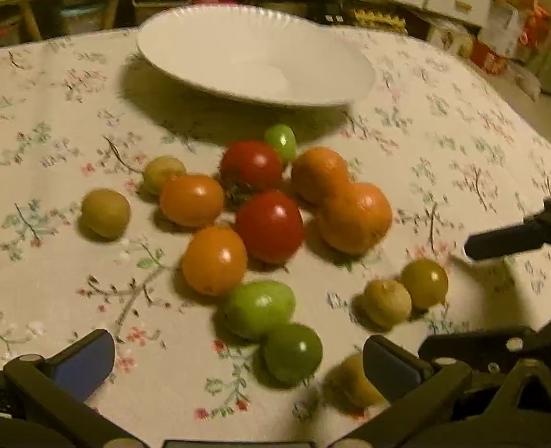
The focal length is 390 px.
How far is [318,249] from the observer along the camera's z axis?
229 millimetres

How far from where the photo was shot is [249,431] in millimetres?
151

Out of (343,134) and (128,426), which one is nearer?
(128,426)

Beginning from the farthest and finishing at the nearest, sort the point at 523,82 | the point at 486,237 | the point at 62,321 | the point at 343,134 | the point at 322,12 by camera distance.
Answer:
1. the point at 523,82
2. the point at 322,12
3. the point at 343,134
4. the point at 486,237
5. the point at 62,321

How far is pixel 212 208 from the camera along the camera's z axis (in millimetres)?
210

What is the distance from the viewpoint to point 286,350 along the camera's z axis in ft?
0.52

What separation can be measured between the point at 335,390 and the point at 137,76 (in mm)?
296

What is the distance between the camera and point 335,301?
8.12 inches

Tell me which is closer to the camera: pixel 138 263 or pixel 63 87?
pixel 138 263

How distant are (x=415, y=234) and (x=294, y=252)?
0.10m

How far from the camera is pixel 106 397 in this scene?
14.6 centimetres

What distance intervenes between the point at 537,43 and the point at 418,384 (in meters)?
2.27

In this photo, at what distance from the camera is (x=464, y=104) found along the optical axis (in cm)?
41.7

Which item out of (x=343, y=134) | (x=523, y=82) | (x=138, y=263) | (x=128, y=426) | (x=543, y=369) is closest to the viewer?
(x=543, y=369)

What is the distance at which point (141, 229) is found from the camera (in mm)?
210

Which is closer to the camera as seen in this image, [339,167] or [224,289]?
[224,289]

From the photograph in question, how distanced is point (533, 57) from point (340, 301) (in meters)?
2.27

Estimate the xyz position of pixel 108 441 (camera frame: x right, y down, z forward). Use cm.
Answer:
(-2.9, 3.9, 5.6)

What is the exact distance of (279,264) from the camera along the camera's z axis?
0.21 m

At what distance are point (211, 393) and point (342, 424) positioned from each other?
0.06m

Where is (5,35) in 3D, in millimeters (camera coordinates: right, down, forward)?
(-825, -618, 895)

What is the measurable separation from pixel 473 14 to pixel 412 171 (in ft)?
5.82

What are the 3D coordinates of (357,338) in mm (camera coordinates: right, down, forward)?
(44, 59, 194)
